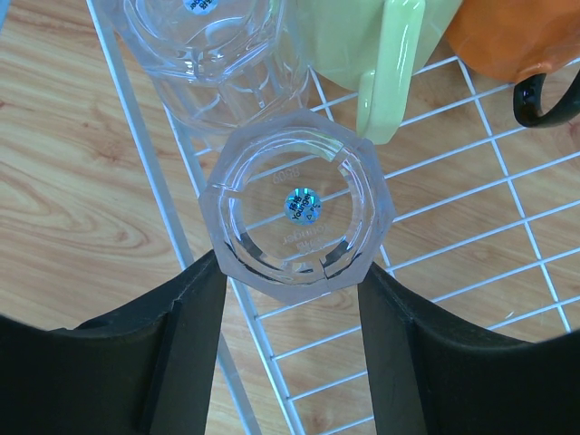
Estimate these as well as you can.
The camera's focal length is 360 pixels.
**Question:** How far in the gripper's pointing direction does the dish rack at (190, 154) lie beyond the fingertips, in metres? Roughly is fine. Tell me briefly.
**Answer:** 0.08 m or so.

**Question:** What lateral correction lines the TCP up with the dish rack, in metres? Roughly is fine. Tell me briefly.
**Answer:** Approximately 0.06 m left.

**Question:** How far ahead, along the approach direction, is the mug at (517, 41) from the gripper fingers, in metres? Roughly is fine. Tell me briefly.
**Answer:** 0.10 m or so.

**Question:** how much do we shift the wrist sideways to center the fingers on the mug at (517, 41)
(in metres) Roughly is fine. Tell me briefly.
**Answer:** It comes to 0.11 m right.

